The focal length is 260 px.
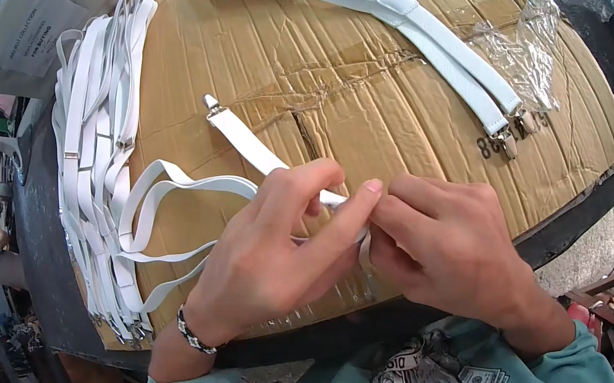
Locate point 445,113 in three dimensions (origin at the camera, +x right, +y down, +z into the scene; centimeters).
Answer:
(12.8, -7.3, 21.4)

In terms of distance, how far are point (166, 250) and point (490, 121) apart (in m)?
0.395

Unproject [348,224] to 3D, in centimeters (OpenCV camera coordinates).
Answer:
(2.2, 1.7, 13.7)

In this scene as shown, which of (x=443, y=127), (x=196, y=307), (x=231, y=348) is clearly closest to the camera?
(x=196, y=307)

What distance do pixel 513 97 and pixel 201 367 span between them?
0.435m

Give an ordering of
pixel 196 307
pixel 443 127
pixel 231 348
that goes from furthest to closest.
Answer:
1. pixel 231 348
2. pixel 443 127
3. pixel 196 307

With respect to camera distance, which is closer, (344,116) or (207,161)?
(344,116)

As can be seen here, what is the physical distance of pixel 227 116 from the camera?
0.880ft

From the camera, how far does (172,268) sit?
0.959 feet

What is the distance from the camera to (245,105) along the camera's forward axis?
10.74 inches

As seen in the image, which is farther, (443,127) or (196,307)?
(443,127)

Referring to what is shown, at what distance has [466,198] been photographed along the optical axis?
0.125 metres

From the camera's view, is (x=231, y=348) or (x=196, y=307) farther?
(x=231, y=348)

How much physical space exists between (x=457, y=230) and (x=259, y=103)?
0.230 meters

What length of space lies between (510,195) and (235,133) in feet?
0.912

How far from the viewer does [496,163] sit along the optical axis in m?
0.196

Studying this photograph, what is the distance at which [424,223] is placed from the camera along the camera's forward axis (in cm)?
12.6

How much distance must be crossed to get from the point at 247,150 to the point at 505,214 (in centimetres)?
25.4

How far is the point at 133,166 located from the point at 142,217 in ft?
0.295

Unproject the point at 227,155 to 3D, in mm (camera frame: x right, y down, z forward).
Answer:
(-88, -39, 278)

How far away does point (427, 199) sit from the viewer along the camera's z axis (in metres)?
0.136

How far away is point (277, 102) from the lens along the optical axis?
10.33 inches

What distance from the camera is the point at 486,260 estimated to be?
0.114 meters
